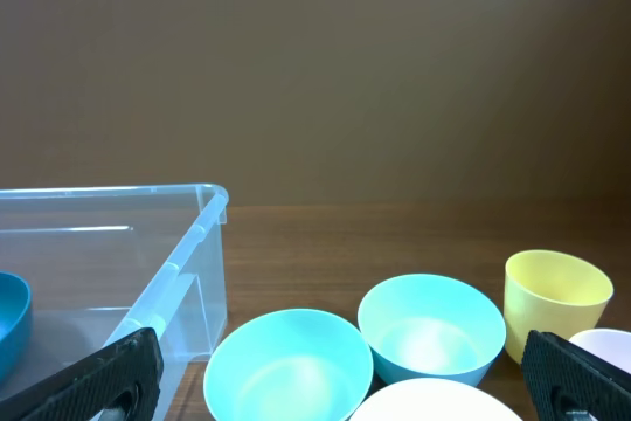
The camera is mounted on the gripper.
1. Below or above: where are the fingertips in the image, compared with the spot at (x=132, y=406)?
In the image, the fingertips are above the spot at (x=132, y=406).
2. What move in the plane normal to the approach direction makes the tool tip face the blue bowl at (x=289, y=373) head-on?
About 5.3 cm to the left and 18.5 cm down.
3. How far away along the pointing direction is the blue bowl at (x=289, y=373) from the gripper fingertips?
Estimated 15.8 cm.
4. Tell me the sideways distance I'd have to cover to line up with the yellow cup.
Should be 18.4 cm to the right.
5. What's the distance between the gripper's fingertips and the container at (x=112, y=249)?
Roughly 35.1 cm.
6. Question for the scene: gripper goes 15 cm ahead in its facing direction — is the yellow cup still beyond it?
yes
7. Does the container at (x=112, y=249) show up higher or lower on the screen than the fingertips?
In the photo, the container at (x=112, y=249) appears higher than the fingertips.
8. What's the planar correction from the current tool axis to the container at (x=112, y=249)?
The in-plane displacement from the gripper axis to the container at (x=112, y=249) amounts to 23.1 cm to the left and 11.4 cm down.
